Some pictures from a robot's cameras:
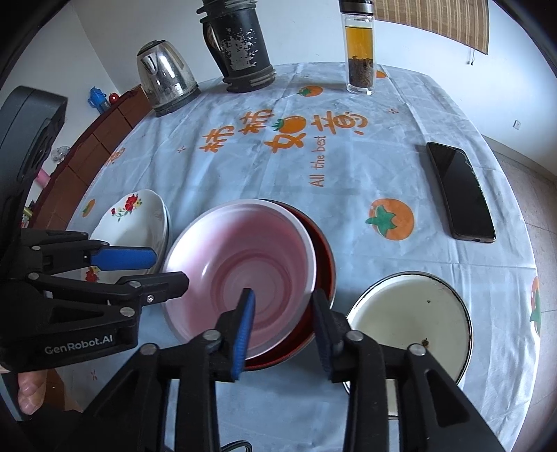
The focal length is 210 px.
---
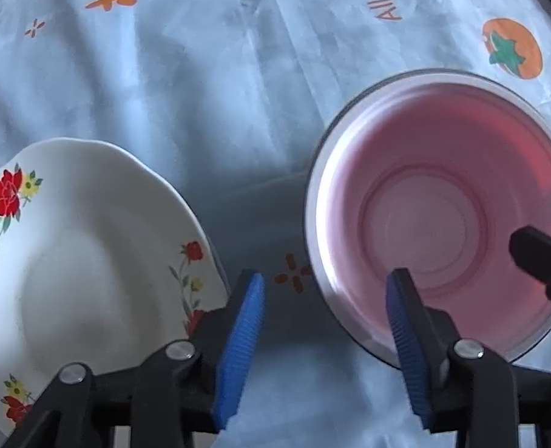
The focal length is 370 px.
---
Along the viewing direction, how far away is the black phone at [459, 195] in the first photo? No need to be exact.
~8 inches

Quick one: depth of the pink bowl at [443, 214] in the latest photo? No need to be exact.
~6 inches

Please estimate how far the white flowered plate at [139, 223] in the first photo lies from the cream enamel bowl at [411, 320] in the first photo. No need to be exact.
~13 inches

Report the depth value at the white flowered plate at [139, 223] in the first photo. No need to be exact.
~10 inches

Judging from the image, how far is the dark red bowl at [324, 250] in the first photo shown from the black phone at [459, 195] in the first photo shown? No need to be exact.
~8 inches

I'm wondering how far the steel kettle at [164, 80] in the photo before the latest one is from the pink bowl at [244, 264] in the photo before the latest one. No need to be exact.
~24 inches

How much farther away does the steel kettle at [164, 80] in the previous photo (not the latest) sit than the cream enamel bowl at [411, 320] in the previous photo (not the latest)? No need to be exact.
~10 inches

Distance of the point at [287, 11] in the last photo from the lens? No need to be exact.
~8 inches

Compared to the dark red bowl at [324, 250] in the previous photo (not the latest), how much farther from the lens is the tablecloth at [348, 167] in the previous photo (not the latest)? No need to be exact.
~4 inches

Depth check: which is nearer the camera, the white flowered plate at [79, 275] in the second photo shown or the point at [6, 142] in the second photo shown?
the white flowered plate at [79, 275] in the second photo shown

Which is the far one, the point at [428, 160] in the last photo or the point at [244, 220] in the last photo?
the point at [244, 220] in the last photo

